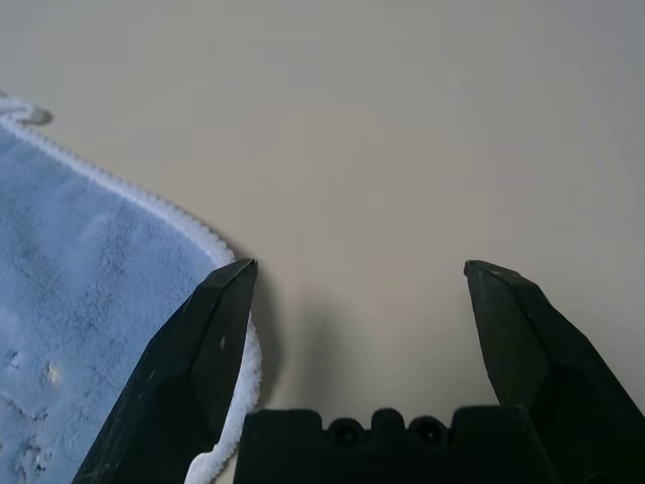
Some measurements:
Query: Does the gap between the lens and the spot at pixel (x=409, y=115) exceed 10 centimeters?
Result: Yes
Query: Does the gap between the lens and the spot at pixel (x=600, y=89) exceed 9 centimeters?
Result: Yes
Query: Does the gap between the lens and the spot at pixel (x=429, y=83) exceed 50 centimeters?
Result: No
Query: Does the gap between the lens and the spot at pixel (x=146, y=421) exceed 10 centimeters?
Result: No
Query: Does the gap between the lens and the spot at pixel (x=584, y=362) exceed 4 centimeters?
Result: Yes
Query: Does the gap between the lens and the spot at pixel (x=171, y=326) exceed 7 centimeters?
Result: Yes
